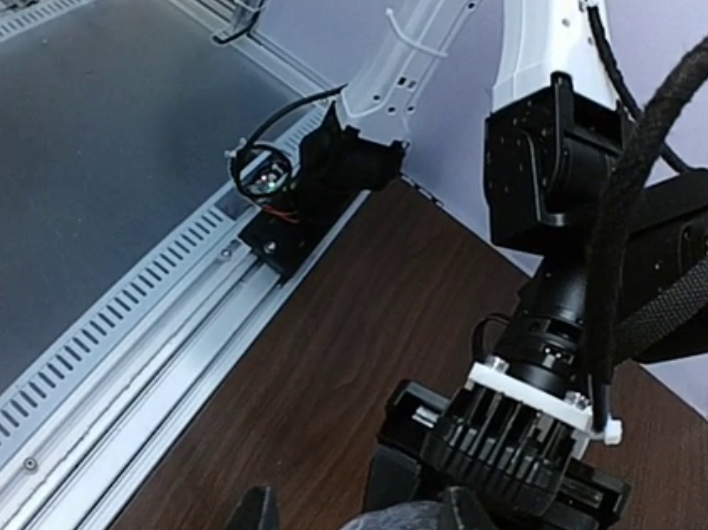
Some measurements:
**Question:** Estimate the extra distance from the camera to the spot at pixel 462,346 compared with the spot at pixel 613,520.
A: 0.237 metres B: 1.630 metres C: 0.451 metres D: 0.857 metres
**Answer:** C

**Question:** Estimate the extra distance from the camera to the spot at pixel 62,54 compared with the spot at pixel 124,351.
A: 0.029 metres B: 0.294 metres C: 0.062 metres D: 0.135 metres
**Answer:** D

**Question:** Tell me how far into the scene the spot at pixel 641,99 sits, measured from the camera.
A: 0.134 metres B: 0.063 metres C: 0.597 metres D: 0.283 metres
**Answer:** C

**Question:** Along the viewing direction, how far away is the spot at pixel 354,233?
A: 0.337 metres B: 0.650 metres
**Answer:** B

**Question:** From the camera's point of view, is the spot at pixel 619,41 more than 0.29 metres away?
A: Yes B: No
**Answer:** A

